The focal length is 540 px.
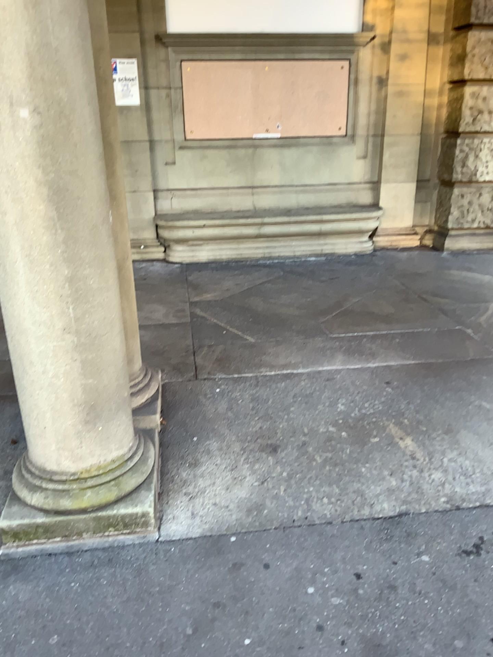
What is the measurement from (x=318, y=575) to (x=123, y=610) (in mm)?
667

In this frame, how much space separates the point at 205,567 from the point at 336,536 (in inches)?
19.9

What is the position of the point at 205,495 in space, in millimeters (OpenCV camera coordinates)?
(-168, 733, 2281)

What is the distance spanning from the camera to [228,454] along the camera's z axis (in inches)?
99.9

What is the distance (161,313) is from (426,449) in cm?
240

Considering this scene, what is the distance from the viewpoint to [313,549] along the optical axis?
6.55 feet

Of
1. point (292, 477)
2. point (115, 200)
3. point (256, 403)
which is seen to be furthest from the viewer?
point (256, 403)

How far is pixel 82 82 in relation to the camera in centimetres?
169

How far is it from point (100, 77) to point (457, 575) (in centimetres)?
204

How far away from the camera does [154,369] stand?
10.9ft

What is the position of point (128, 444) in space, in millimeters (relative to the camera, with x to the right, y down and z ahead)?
(-466, 489, 2160)

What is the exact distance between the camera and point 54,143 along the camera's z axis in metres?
1.66

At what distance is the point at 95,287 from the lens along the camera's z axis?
1.87 metres

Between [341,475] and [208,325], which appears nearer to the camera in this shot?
[341,475]

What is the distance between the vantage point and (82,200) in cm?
176

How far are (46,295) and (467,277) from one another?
13.6 feet

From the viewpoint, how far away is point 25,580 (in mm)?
1896

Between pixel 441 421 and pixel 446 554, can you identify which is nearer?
pixel 446 554

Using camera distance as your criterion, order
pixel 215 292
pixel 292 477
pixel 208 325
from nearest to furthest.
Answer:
pixel 292 477
pixel 208 325
pixel 215 292

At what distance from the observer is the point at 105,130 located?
1.78 meters

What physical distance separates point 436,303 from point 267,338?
59.7 inches

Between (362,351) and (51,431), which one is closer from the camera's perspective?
(51,431)

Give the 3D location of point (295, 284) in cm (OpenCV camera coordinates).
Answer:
(45, -33, 492)
